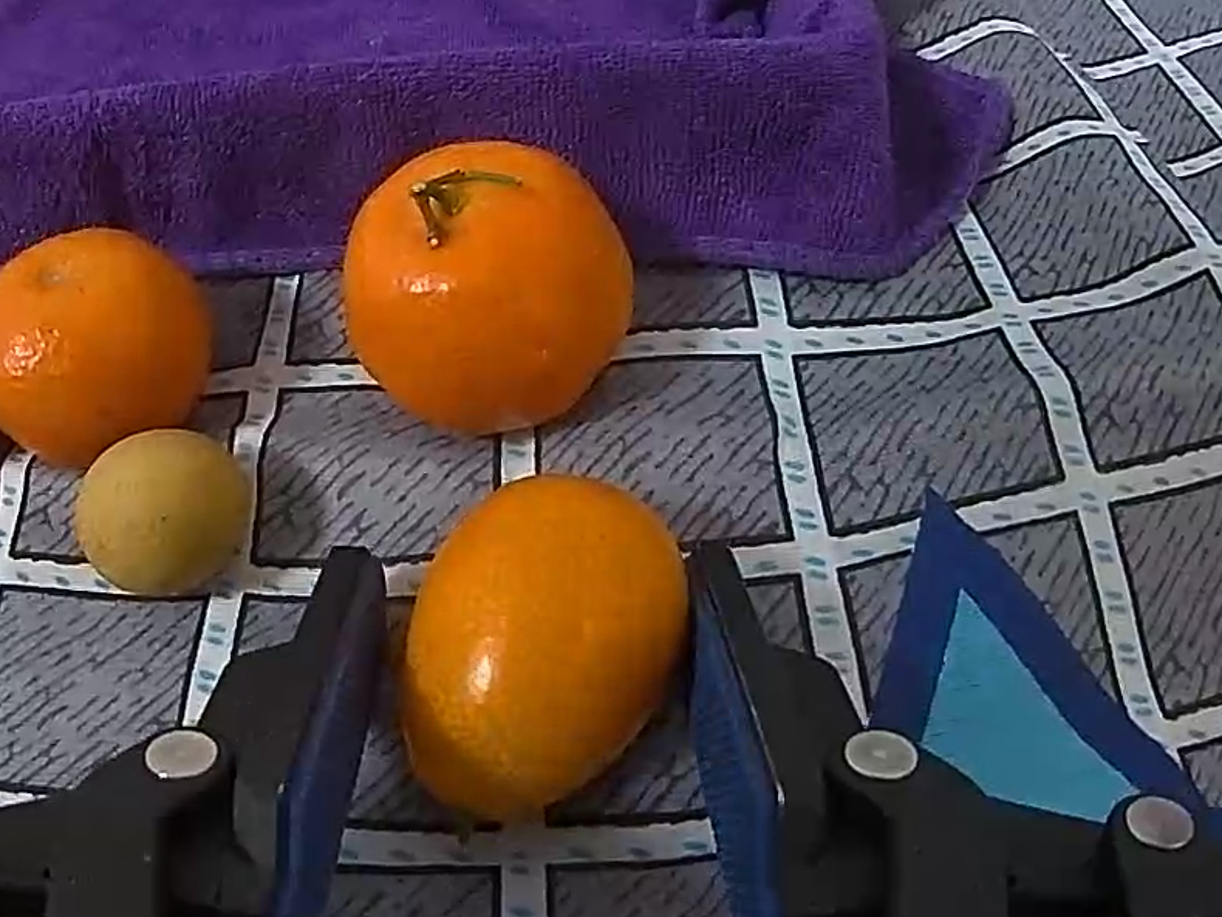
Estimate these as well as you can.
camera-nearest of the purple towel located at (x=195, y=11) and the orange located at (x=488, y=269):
the orange
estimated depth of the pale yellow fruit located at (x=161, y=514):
12.0 cm
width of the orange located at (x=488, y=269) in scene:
4.0 cm
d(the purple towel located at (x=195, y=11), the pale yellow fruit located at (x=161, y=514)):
15.8 cm
